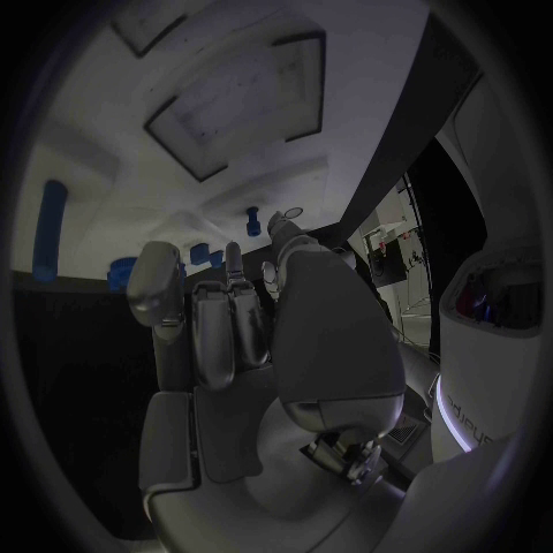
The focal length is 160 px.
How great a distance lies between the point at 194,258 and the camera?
17.2cm

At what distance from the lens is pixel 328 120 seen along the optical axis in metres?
0.069

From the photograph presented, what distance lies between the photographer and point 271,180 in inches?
4.35

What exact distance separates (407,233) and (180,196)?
270.3 cm

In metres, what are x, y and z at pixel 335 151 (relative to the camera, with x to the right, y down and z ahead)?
(0.047, -0.074, 0.095)

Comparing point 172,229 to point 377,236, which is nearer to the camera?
point 172,229

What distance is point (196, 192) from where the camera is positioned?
10.4 centimetres

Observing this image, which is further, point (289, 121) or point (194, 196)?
point (194, 196)

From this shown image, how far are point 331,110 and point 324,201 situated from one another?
10.9cm

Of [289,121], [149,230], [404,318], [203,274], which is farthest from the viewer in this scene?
[404,318]

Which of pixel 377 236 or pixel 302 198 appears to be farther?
pixel 377 236

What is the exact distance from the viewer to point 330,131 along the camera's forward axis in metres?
0.077

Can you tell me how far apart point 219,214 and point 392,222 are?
1.598m

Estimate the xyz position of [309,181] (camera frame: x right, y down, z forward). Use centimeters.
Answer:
(3.0, -6.3, 11.8)

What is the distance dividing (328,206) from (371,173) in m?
0.066

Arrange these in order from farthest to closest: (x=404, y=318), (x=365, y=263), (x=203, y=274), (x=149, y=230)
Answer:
(x=404, y=318) → (x=365, y=263) → (x=203, y=274) → (x=149, y=230)

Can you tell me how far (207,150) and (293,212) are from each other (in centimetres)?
12.1

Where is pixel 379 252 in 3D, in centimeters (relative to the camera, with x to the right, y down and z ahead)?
(111.5, -19.3, 138.6)

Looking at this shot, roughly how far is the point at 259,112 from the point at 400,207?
5.763 ft

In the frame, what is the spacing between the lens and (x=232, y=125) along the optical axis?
6.5cm

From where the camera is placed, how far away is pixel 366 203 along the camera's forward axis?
0.206 m

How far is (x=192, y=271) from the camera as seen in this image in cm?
28.5

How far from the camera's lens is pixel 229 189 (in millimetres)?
115
